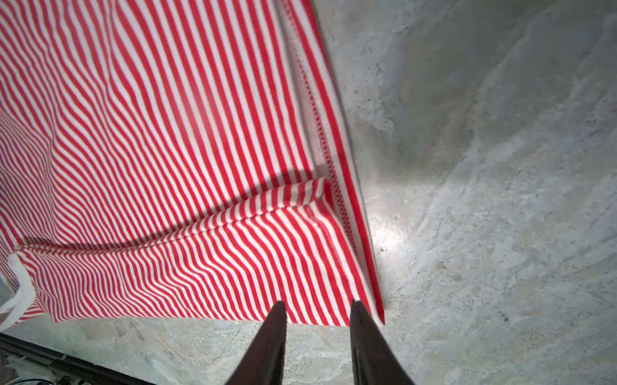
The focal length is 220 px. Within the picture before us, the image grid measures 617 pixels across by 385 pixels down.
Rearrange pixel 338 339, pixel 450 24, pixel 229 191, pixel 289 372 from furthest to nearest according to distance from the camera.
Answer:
pixel 289 372, pixel 229 191, pixel 450 24, pixel 338 339

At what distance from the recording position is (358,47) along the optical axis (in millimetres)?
111

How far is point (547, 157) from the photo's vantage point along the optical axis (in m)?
0.107

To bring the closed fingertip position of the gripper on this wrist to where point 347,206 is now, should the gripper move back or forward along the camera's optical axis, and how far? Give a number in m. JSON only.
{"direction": "forward", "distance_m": 0.047}

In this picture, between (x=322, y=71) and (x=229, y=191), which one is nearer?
(x=322, y=71)

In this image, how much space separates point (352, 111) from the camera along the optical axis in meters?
0.123

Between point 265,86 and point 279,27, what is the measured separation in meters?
0.029

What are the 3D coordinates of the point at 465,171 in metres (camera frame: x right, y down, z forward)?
(0.081, -0.009, 0.118)

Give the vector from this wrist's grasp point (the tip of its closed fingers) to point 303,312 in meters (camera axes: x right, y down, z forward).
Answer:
(-0.010, 0.043, 0.083)

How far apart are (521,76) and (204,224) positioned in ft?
0.686

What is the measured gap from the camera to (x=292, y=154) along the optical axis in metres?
0.138

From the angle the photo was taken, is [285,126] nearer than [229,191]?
Yes

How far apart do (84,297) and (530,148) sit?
0.452 metres

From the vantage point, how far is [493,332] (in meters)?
0.148

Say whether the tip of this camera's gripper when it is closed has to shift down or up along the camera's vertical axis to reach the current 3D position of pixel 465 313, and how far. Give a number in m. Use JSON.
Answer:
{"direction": "down", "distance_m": 0.029}

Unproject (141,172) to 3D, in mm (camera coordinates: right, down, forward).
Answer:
(-143, -13, 176)

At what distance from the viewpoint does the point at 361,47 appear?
0.364 feet

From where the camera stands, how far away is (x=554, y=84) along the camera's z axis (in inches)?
3.83

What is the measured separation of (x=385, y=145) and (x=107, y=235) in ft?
0.908

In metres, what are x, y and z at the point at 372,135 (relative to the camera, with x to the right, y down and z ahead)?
(0.032, -0.029, 0.124)

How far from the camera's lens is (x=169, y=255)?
0.196m

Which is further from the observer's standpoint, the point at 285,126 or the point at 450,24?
the point at 285,126

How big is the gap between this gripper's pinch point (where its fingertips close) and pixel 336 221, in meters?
0.054

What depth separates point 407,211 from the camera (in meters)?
0.134

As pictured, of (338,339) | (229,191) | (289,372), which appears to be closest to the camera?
(338,339)

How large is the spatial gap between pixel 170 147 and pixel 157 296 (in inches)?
6.37

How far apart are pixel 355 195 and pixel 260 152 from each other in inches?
2.66
